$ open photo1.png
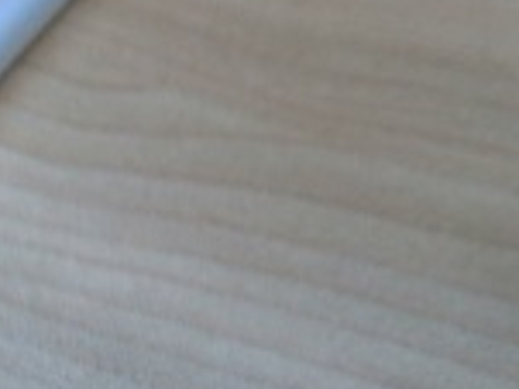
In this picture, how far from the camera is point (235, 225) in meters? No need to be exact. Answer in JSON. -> {"value_m": 0.14}
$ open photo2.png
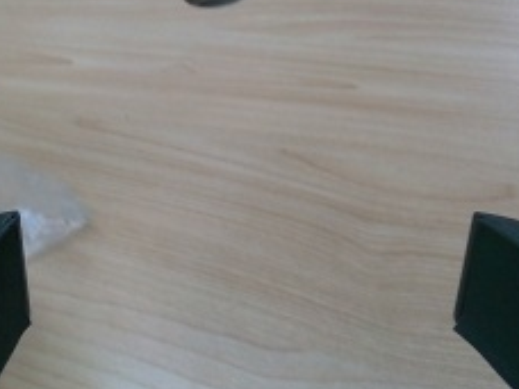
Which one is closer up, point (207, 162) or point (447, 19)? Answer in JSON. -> {"value": "point (207, 162)"}
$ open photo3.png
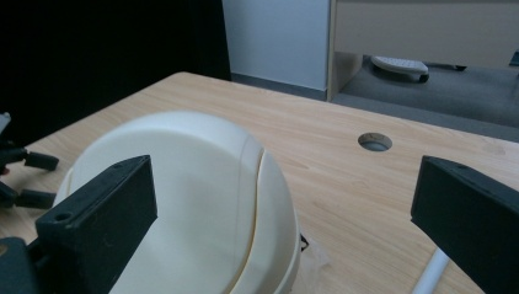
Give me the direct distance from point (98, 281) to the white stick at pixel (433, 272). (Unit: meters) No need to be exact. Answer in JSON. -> {"value_m": 0.28}
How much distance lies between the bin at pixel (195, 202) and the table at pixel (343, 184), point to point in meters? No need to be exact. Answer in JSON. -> {"value_m": 0.27}
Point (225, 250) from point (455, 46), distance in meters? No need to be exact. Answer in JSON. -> {"value_m": 1.46}
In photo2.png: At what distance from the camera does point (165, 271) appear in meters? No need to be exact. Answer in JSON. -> {"value_m": 0.20}
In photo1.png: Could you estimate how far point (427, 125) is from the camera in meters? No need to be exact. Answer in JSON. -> {"value_m": 0.15}
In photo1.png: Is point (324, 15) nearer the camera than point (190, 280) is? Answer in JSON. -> {"value": false}
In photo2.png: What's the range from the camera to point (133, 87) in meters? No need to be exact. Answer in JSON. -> {"value_m": 0.28}
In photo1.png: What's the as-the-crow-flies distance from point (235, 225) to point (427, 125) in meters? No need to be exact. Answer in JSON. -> {"value_m": 0.04}
